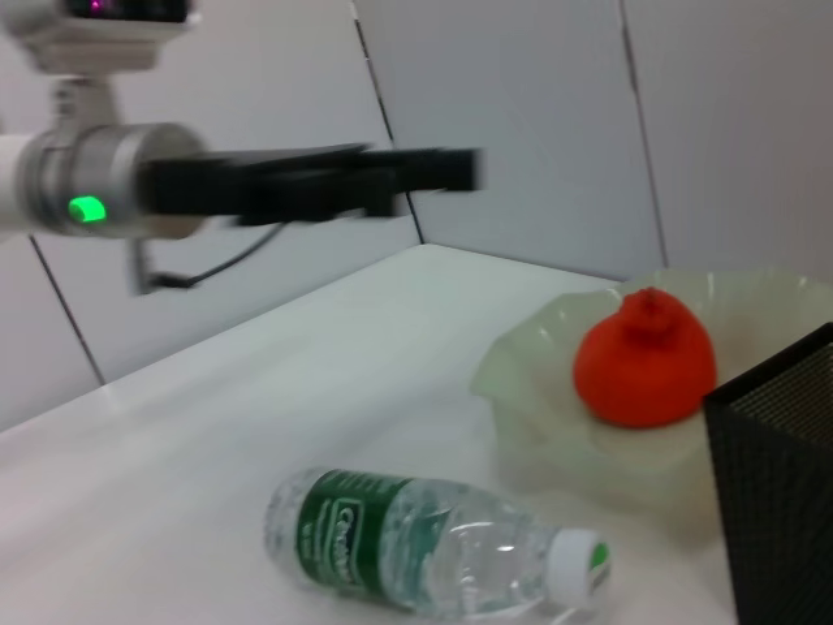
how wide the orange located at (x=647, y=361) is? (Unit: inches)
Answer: 3.4in
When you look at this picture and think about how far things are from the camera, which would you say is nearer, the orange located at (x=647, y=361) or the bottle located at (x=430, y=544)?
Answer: the bottle
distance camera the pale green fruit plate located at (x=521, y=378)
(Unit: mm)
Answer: 521mm
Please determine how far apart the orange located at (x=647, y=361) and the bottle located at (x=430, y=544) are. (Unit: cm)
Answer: 18.4cm
